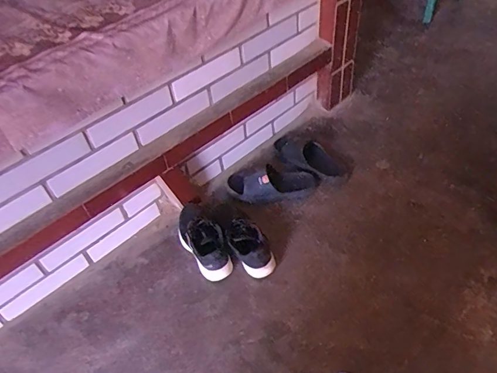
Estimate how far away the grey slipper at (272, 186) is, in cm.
126.8
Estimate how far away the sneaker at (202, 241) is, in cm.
113.4
